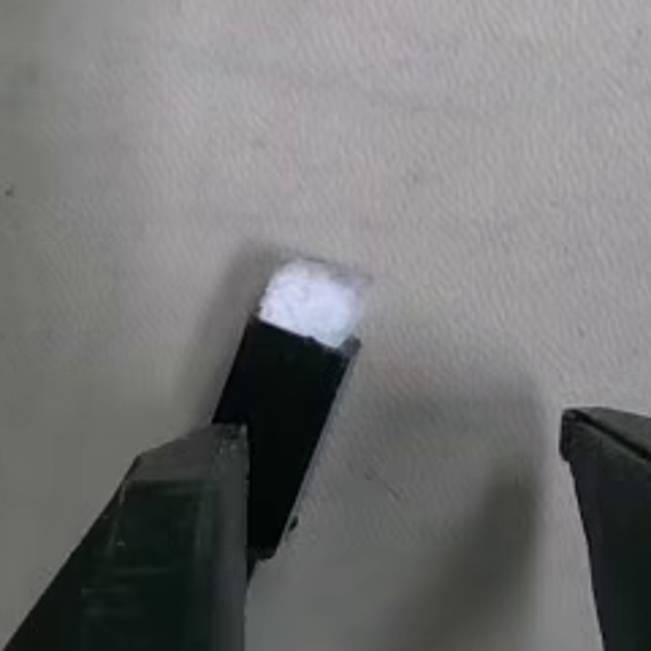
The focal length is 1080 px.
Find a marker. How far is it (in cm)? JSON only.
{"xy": [291, 389], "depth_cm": 11.3}
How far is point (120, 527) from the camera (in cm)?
8.0
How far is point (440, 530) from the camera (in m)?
0.12
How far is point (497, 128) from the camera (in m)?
0.11
